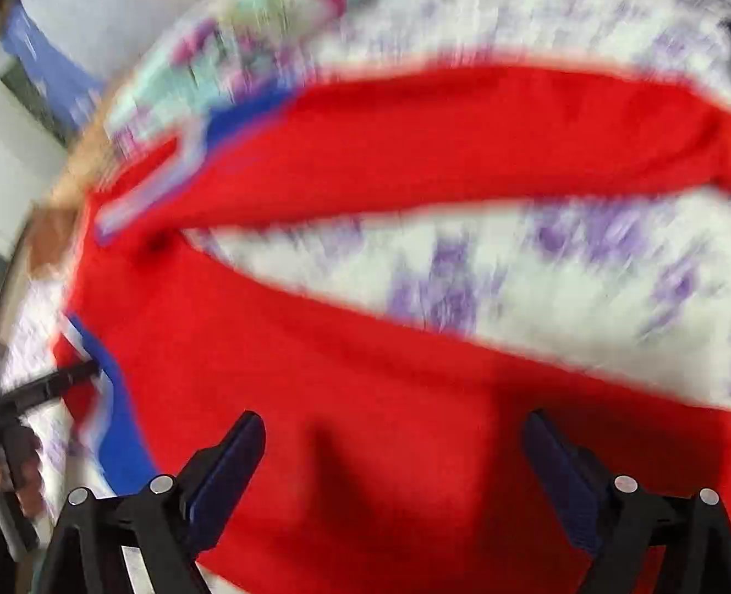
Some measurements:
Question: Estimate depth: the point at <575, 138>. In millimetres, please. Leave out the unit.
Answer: 135

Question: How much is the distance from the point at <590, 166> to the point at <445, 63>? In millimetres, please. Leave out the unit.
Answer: 125

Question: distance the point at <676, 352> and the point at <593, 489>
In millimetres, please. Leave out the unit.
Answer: 75

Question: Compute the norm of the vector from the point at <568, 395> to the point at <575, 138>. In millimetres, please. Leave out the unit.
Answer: 127

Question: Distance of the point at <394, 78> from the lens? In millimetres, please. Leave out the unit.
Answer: 193

